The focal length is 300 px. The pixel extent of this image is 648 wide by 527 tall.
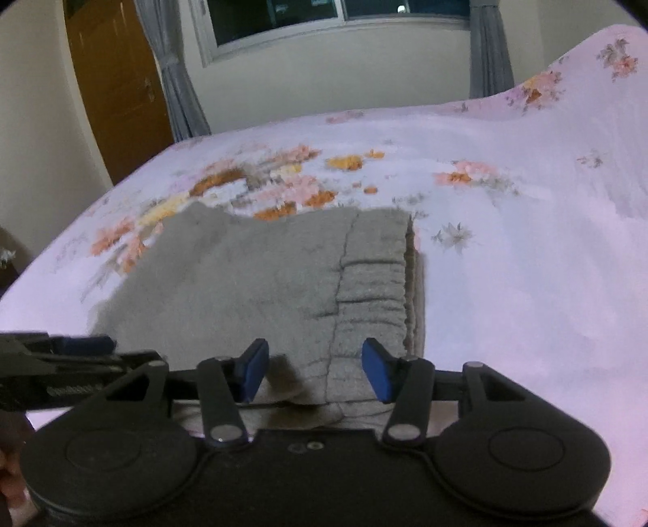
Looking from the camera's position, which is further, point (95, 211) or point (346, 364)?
point (95, 211)

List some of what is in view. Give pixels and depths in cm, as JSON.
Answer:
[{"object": "pink floral sheet", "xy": [526, 264], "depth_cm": 24.0}, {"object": "brown wooden door", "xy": [118, 81], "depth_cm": 150.0}]

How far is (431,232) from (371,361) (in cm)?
23.2

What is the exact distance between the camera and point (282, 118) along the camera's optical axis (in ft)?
5.389

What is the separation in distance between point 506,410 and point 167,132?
2255 mm

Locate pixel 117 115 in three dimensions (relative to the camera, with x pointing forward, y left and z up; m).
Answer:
(1.679, 1.528, 1.209)

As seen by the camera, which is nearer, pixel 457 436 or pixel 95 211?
pixel 457 436

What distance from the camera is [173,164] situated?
0.831m

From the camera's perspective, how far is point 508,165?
1.298 ft

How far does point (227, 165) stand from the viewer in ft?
2.148

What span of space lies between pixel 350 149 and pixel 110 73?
7.240 ft

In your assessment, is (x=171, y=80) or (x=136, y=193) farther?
(x=171, y=80)

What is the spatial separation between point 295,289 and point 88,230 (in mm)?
643

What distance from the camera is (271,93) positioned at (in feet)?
5.103

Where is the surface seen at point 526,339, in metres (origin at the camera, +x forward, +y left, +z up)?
(0.185, -0.157, -0.049)

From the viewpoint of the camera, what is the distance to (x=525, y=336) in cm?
18.7

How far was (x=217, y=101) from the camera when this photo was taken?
1.619 meters

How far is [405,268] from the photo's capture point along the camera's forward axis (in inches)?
7.84
